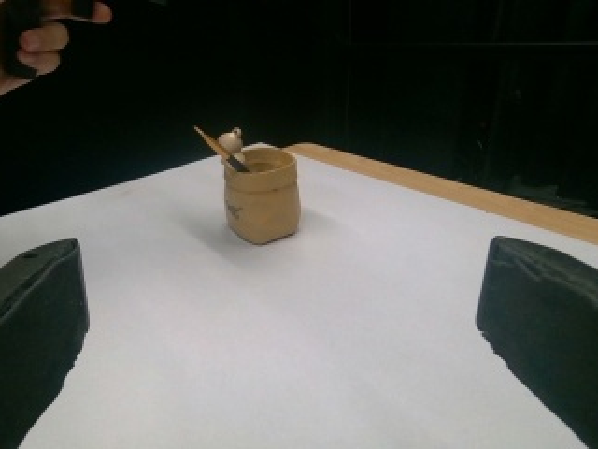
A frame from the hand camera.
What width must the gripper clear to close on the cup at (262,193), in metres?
0.07

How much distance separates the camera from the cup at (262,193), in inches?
15

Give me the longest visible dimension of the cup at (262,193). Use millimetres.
104

